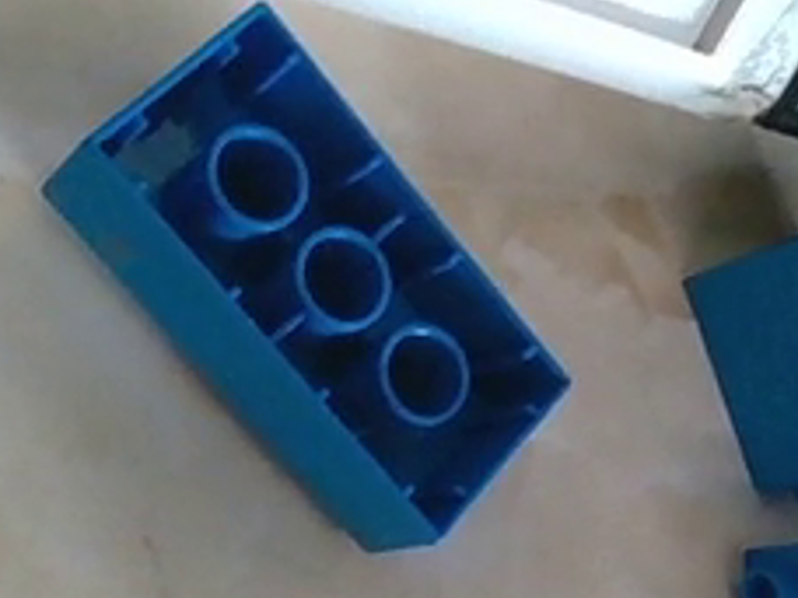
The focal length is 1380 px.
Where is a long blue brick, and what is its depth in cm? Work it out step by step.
Position in the image: (306, 278)
Opposite edges: (208, 383), (426, 202)
Size in pixels = √((426 - 208)² + (383 - 202)²) = 283 px
Actual size ≈ 3.6 cm
Depth = focal length × actual size / size in pixels = 1380 × 3.6 / 283 = 17.6 cm
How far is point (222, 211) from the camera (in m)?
0.16
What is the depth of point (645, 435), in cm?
22.2
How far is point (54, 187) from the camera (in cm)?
16.6
